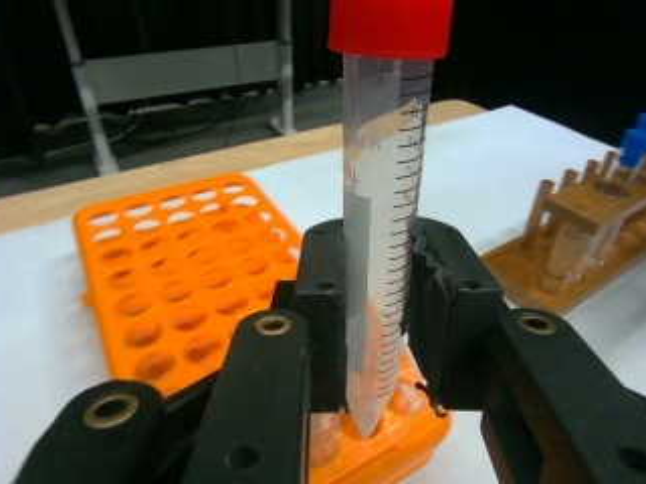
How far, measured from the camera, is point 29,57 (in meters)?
1.759

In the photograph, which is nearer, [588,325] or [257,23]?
[588,325]

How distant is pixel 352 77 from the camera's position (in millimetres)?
71

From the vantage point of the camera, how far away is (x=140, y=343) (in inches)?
8.41

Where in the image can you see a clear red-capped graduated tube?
(384, 202)

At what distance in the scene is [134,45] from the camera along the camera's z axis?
5.734 feet

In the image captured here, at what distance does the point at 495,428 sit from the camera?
71mm

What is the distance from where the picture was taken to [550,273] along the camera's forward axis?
29.1 centimetres

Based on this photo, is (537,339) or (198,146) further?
(198,146)

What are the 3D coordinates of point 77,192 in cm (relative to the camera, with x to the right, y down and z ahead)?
(-24.0, -4.8, 43.5)

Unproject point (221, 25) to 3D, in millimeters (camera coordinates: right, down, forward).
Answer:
(-453, -968, 1962)

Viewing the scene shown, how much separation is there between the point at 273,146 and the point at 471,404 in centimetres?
48.7

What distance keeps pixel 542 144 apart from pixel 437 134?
0.129m

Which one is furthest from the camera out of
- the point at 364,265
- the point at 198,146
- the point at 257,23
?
the point at 257,23

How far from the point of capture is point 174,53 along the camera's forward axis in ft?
5.258

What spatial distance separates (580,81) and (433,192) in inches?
35.92

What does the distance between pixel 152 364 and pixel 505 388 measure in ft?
0.578

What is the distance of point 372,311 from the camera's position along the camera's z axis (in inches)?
3.65
